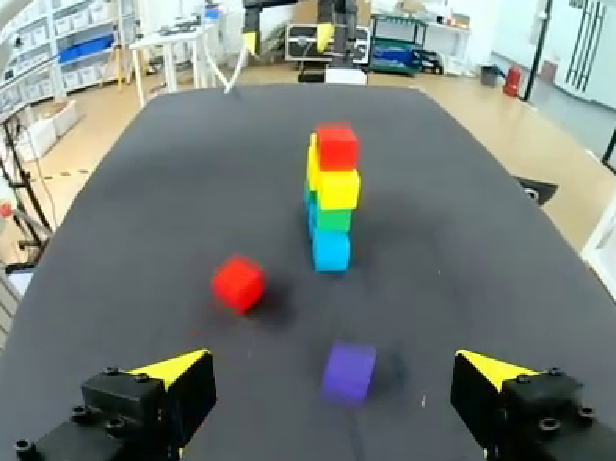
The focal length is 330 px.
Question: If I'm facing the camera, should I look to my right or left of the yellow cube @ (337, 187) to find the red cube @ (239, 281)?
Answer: right

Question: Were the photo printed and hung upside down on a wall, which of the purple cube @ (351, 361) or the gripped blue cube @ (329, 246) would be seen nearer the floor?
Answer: the gripped blue cube

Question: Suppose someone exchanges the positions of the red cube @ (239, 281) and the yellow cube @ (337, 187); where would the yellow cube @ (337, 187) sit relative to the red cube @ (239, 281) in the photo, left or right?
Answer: left

